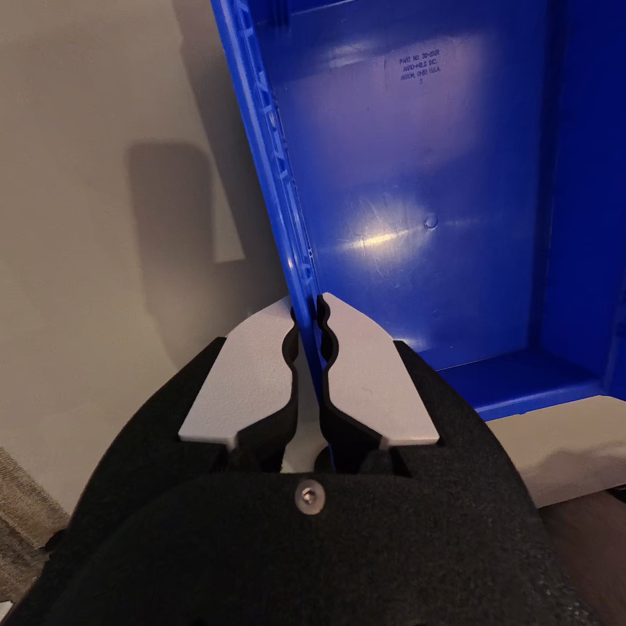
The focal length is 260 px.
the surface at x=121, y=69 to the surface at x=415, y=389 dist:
230 mm.
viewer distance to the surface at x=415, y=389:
77 mm.
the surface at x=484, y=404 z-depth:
195 mm.
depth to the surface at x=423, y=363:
86 mm.
